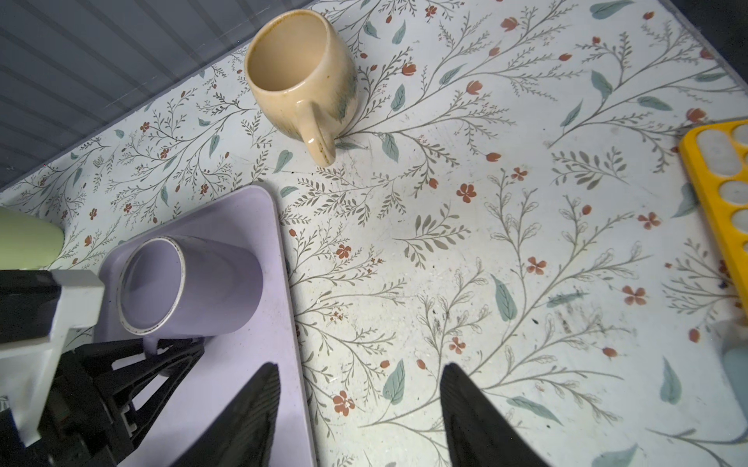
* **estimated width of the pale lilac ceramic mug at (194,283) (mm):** 82
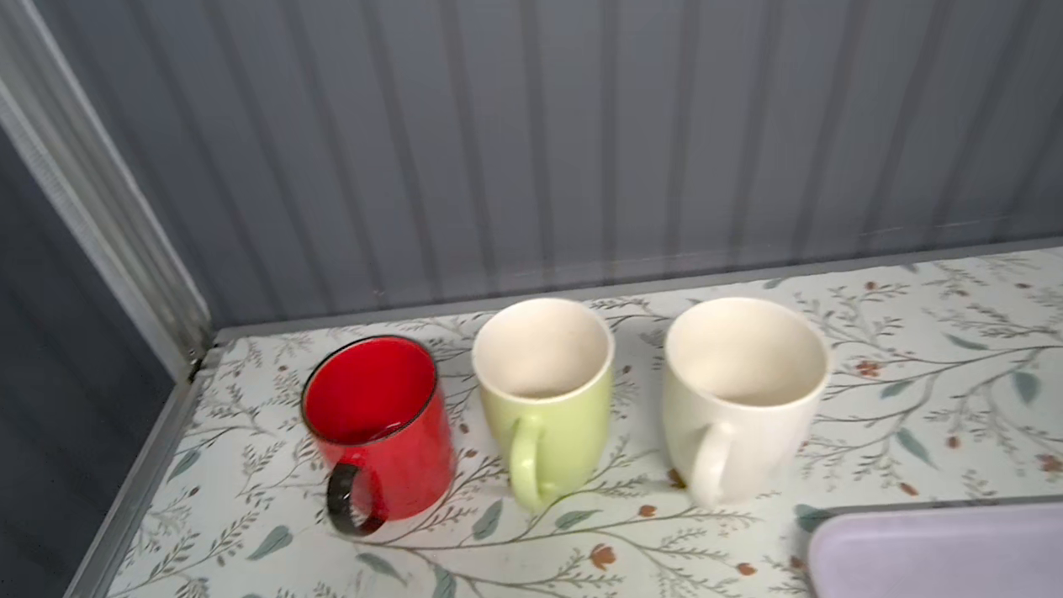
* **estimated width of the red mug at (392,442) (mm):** 76
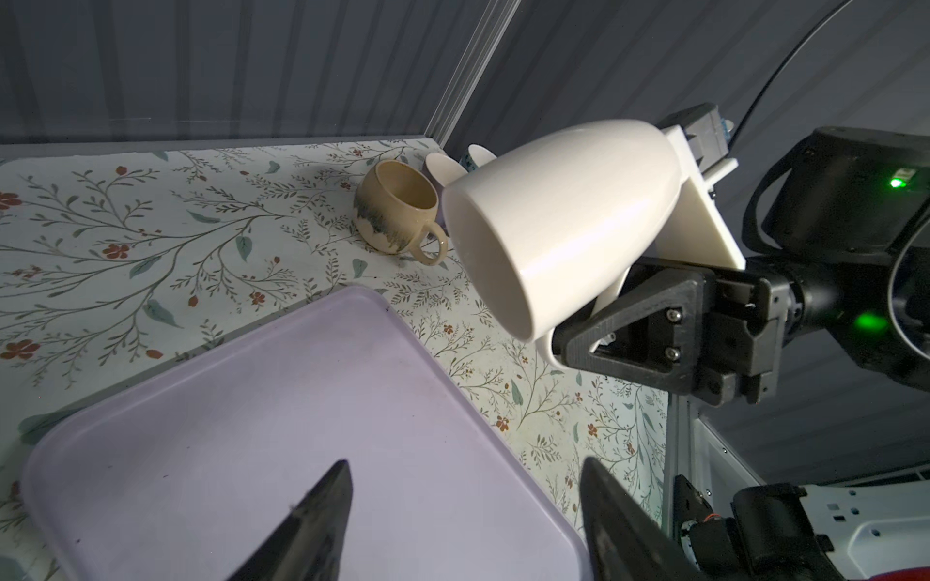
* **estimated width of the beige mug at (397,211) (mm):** 99
